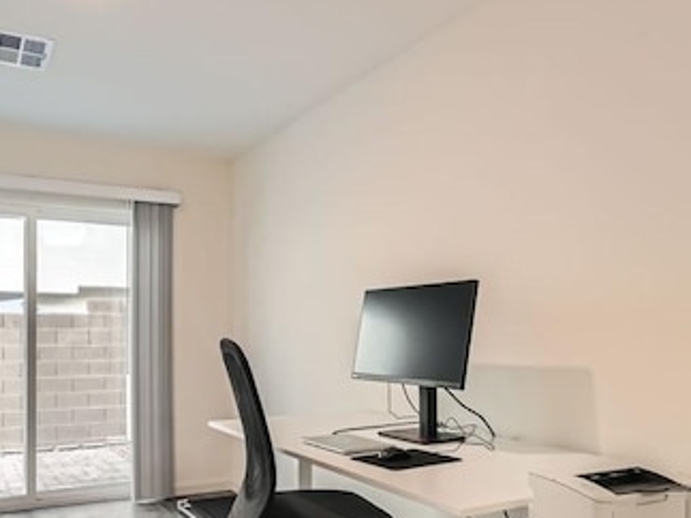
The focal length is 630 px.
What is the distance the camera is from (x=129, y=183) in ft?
13.7

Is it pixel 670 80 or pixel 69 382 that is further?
pixel 69 382

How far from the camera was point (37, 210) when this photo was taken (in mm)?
3935

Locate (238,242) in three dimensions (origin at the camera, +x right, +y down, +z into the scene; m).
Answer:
(-0.77, -0.10, 4.44)

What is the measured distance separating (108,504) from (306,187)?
2.42m

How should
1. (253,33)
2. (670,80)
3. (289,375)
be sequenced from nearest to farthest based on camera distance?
1. (670,80)
2. (253,33)
3. (289,375)

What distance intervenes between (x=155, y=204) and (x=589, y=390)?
310 cm

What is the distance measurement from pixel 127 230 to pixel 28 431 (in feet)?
4.91

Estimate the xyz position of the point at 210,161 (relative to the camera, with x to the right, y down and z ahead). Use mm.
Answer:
(-987, -682, 4549)

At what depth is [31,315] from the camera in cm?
382

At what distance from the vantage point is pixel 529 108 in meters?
2.41

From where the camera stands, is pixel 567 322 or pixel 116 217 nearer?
pixel 567 322

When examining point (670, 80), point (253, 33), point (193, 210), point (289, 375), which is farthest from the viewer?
point (193, 210)

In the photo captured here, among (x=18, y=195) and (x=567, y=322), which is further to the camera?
(x=18, y=195)

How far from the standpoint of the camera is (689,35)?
1953 mm

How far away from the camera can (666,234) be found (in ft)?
6.36

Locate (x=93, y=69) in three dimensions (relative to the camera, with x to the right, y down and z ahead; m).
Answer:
(-1.22, -0.90, 3.01)

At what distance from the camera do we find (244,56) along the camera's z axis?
9.75ft

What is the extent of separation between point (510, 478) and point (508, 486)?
0.10 metres

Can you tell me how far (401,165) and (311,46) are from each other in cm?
66

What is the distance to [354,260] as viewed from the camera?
320 centimetres

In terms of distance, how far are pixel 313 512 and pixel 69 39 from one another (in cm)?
220

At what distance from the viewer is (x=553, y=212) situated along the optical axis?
2.28 metres
